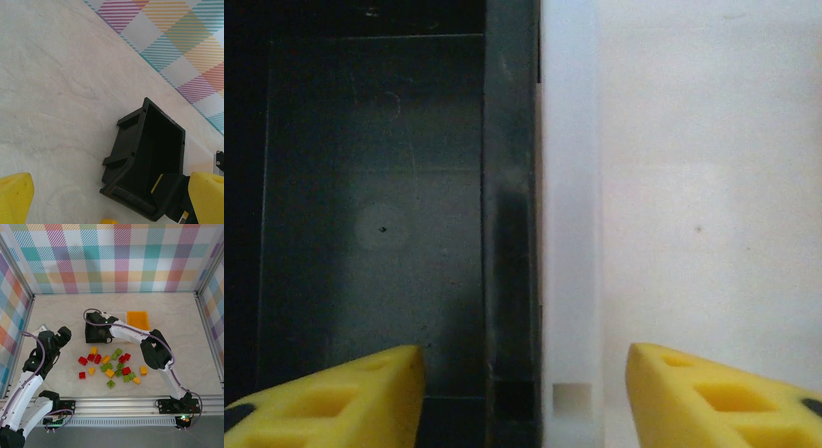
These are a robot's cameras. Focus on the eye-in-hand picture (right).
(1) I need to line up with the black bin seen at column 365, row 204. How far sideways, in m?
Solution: left 0.062 m
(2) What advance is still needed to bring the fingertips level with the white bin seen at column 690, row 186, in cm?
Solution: 6.2 cm
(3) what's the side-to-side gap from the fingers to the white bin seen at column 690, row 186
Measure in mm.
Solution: right 63 mm
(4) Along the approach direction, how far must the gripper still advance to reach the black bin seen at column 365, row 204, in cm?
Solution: 6.4 cm
